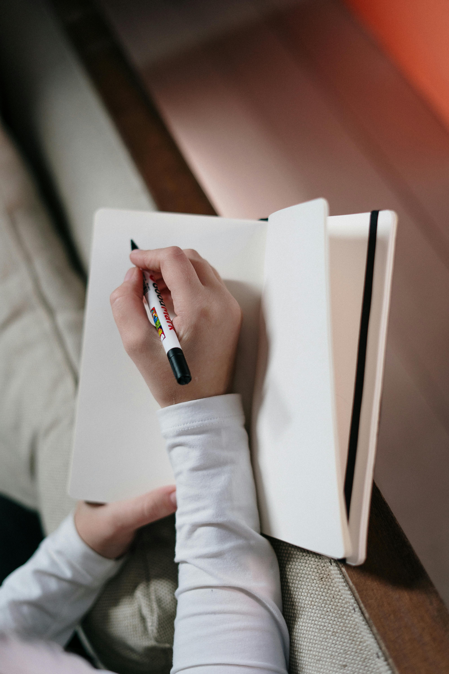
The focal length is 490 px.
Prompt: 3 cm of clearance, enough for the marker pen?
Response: Yes.

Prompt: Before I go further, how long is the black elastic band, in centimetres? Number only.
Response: 18.3

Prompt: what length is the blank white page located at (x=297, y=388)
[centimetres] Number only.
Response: 21.0

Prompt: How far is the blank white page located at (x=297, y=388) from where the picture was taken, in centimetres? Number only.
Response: 30.2

